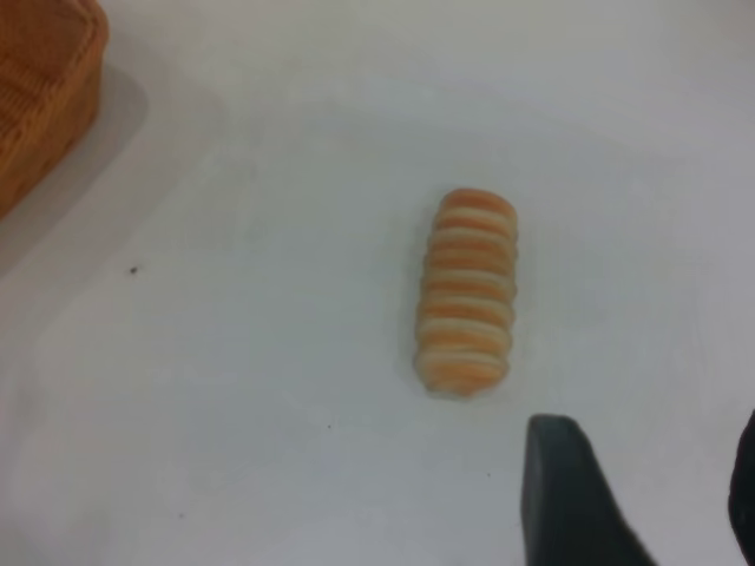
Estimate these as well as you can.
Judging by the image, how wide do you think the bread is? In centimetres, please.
~6.1 cm.

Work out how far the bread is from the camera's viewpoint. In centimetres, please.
~46.2 cm.

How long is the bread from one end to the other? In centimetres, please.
~14.4 cm.

